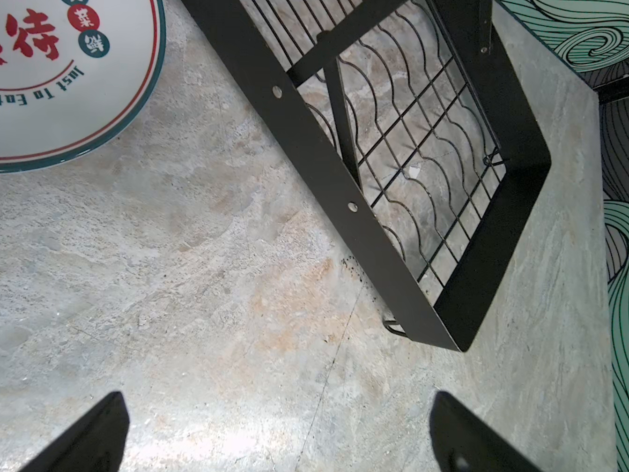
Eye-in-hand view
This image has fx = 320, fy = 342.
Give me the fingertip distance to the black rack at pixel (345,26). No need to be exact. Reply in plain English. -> The gap between the jaw tips and the black rack is about 164 millimeters.
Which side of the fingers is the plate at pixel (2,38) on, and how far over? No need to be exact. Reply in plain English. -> Centering the tool tip on the plate calls for a sideways translation of 164 millimeters left.
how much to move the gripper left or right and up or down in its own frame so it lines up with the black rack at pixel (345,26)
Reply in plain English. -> The alignment correction needed for the black rack at pixel (345,26) in the end effector's frame is 36 millimeters right and 100 millimeters up.
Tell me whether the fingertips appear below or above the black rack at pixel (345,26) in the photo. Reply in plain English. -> The fingertips appear below the black rack at pixel (345,26) in the photo.
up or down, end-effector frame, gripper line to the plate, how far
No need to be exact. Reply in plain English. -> In the eye-in-hand camera, the up/down gap between the gripper's aim and the plate is 96 millimeters up.
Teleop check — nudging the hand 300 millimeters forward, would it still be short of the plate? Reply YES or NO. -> NO
